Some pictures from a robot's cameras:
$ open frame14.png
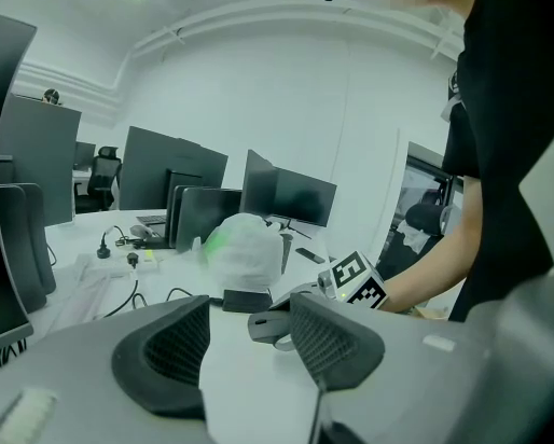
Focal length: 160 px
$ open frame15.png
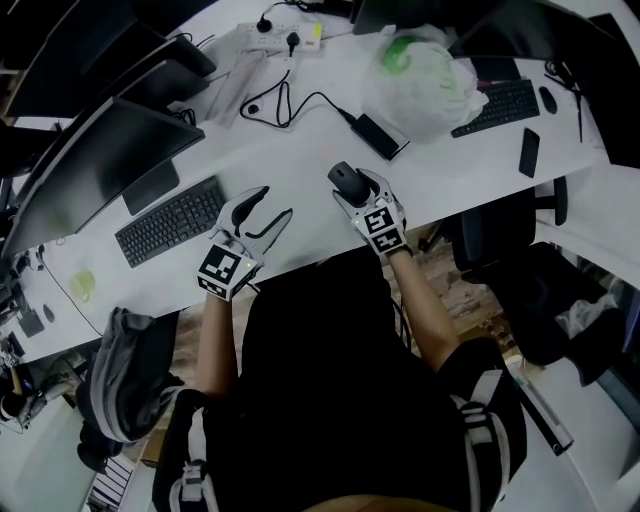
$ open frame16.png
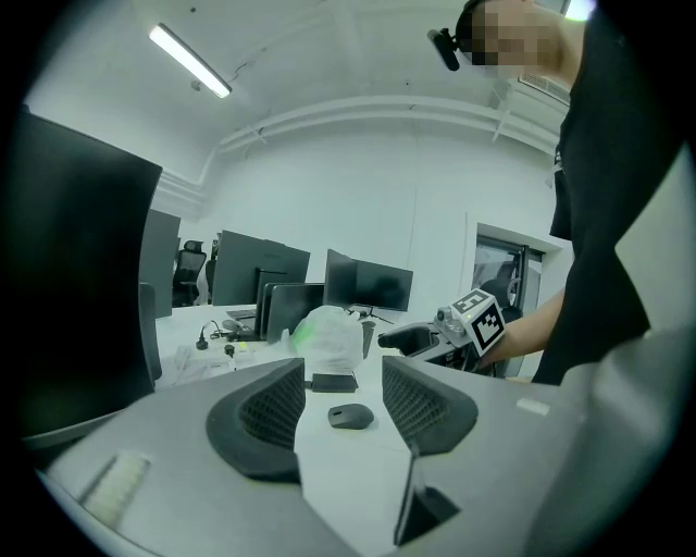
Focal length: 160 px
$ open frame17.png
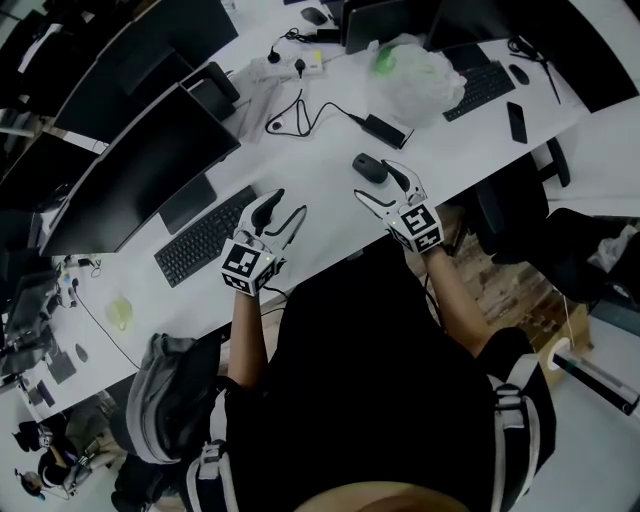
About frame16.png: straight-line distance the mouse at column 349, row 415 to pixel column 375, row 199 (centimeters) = 169.8
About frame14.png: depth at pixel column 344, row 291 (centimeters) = 21.3
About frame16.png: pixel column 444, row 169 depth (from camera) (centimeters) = 137.5
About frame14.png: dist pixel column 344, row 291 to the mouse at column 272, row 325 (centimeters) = 12.8
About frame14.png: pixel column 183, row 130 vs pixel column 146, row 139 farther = pixel column 183, row 130
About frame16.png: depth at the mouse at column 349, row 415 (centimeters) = 31.1
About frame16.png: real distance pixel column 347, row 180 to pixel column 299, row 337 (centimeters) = 171.6
